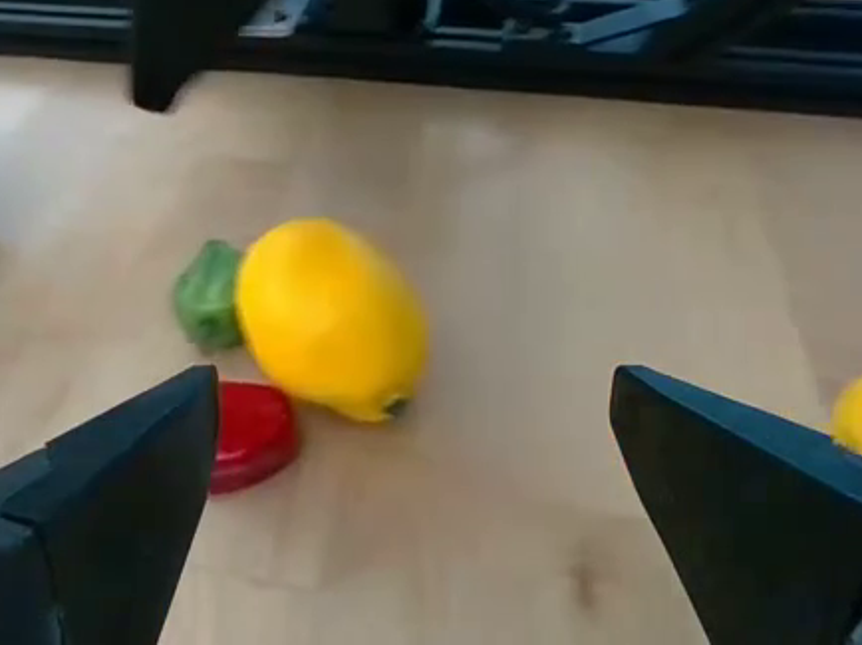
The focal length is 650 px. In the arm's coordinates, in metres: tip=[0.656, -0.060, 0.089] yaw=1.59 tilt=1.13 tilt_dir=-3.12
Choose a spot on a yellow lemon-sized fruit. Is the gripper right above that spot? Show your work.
Yellow lemon-sized fruit: pixel (334, 328)
Spot straight below the gripper: (404, 582)
Gap right in the picture ≈ -0.017 m
Gap up in the picture ≈ 0.053 m
Picture right, in the arm's axes = (cos(yaw), sin(yaw)) = (cos(1.59), sin(1.59)) = (-0.019, 1.000)
Picture up, in the arm's axes = (-sin(yaw), cos(yaw)) = (-1.000, -0.019)
Move = gap right · picture right + gap up · picture up = -0.017 · (-0.019, 1.000) + 0.053 · (-1.000, -0.019) = (-0.053, -0.018) m
Goal = tip + move = (0.656, -0.060) + (-0.053, -0.018) = (0.603, -0.078) m
Length of the move = √((-0.053)² + (-0.018)²) = 0.056 m
Lined up (within 0.02 m)? 0.056 ≥ 0.02, so no
